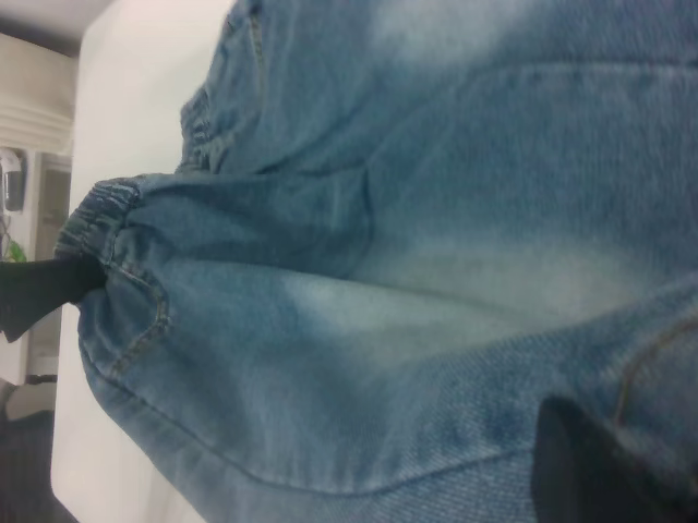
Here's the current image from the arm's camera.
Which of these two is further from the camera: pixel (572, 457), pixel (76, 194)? Pixel (76, 194)
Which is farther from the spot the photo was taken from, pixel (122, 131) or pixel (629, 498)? Pixel (122, 131)
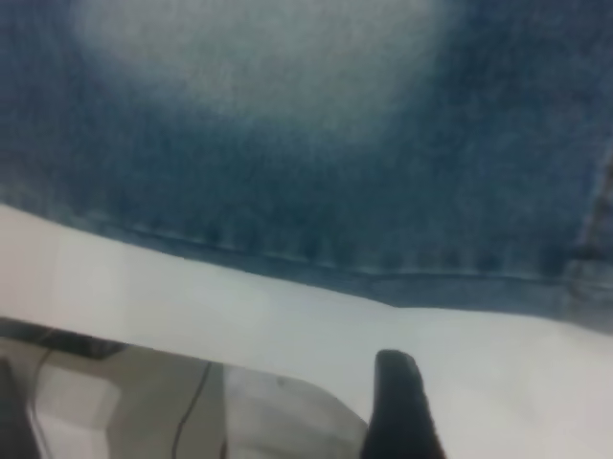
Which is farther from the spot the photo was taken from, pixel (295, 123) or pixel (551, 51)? Pixel (295, 123)
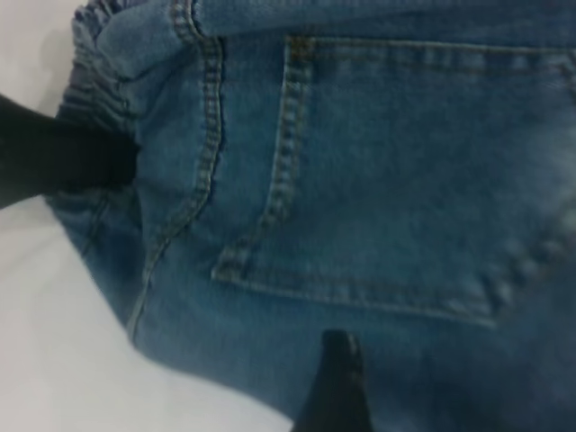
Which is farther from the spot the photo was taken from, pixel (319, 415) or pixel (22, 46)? Pixel (22, 46)
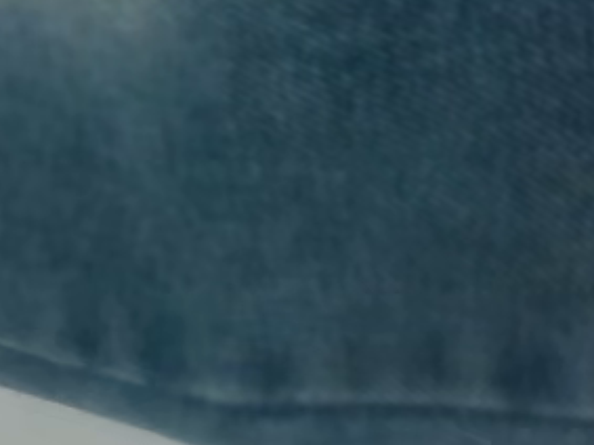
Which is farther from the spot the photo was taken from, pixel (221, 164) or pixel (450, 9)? Pixel (221, 164)
